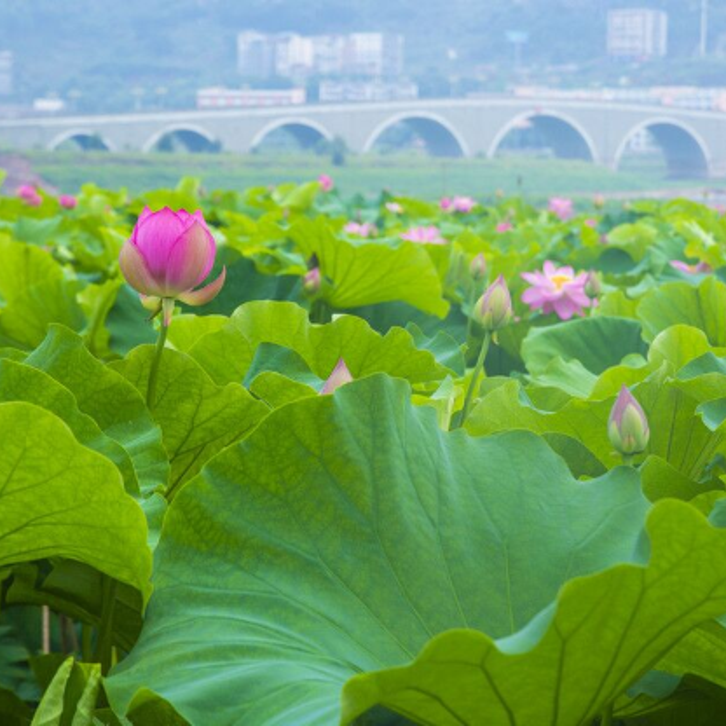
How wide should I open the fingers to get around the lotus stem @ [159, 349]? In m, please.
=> Something like 0.01 m.
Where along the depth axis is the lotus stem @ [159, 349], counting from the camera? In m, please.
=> Somewhere near 2.45 m.
